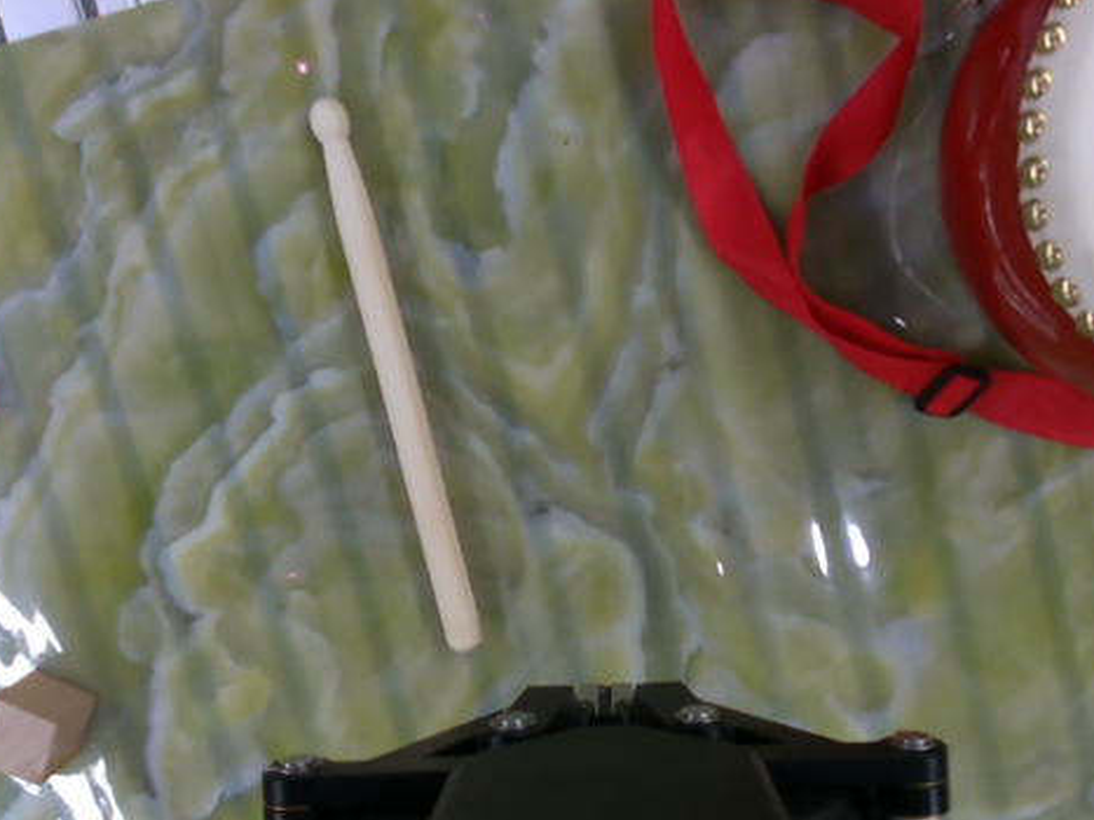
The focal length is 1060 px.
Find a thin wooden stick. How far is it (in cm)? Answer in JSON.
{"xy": [331, 115], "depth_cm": 41.5}
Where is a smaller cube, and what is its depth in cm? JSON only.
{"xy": [33, 725], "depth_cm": 43.5}
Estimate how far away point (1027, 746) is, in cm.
45.0
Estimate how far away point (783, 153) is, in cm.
42.0
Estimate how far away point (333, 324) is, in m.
0.44
